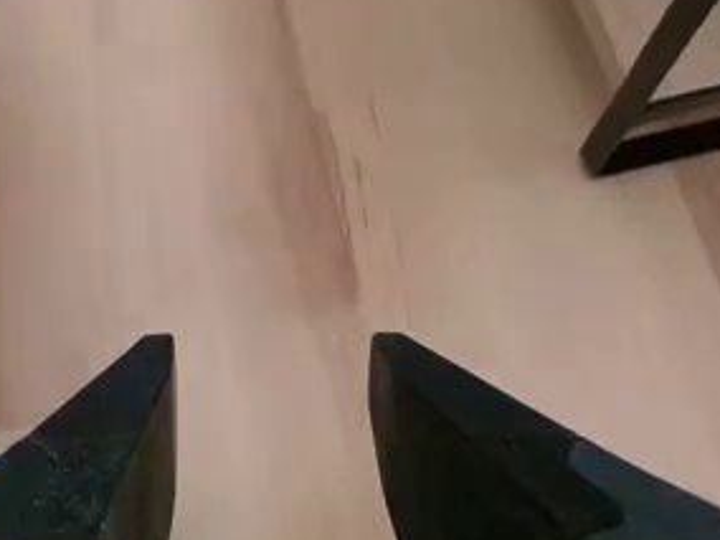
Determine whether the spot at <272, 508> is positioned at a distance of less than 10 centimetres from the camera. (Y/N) N
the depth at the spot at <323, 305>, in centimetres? 28.2 centimetres
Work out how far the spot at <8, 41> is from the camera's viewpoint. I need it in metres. 0.313 metres
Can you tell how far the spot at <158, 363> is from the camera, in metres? 0.095 metres
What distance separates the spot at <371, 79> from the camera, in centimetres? 30.8 centimetres
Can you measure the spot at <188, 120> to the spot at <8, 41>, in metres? 0.087 metres
